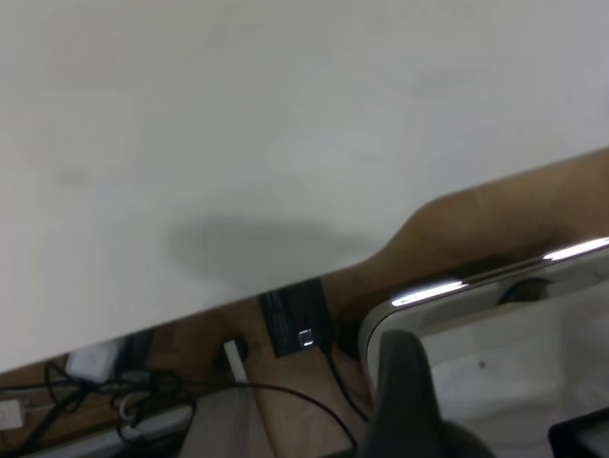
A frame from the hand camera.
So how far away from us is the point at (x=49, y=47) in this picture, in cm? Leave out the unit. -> 36.4
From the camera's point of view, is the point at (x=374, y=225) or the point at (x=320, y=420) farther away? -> point at (x=320, y=420)
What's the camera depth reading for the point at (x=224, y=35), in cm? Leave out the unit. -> 36.9
